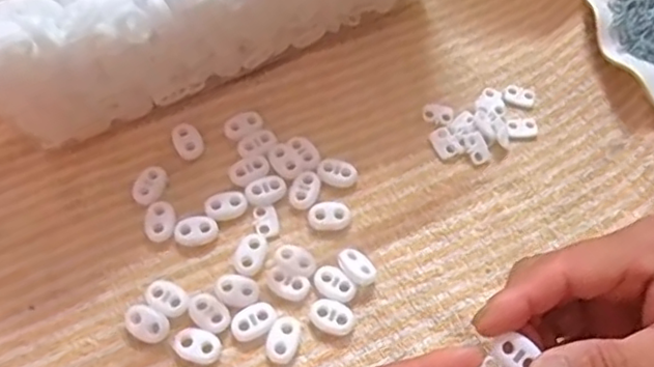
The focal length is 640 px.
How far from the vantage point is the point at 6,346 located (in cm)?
31.3

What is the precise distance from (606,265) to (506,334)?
0.159ft

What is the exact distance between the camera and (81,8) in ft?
0.97

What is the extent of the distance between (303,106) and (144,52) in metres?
0.10

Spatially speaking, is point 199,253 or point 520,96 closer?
point 199,253

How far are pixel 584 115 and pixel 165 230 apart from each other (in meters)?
0.25

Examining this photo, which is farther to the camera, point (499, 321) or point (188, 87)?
point (188, 87)

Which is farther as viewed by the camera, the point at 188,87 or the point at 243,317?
the point at 188,87

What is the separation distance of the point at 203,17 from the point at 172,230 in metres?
0.11

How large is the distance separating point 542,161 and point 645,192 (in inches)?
2.28

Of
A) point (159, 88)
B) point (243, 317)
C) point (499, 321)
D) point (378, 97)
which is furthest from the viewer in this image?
point (378, 97)

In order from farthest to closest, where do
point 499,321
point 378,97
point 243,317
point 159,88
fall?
point 378,97 > point 159,88 > point 243,317 > point 499,321

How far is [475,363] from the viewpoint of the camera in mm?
259

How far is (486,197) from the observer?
35.8cm

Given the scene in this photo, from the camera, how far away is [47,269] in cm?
33.2

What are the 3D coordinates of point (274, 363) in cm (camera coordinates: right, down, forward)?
(-2.5, 8.6, 31.0)

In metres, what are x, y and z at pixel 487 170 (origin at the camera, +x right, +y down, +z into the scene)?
(0.092, -0.007, 0.366)

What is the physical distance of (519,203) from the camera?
1.170 ft

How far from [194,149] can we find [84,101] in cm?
6.5

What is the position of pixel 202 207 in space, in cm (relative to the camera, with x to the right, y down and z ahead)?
(-6.6, 1.3, 34.4)

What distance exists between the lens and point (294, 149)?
0.36 meters

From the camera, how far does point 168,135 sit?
36.4 centimetres

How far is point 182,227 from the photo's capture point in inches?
13.22
